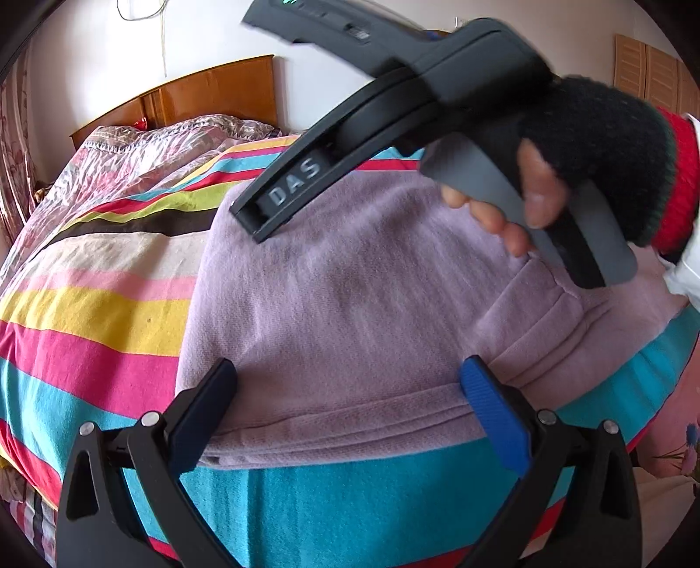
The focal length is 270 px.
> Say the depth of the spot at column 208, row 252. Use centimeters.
roughly 15.3 cm
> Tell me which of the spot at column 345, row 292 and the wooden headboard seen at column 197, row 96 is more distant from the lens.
the wooden headboard seen at column 197, row 96
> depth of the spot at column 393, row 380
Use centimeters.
roughly 10.8 cm
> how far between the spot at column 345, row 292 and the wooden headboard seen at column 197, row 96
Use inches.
roughly 65.3 in
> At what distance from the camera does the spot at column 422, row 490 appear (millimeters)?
roughly 90 mm
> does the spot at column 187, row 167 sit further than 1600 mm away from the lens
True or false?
false
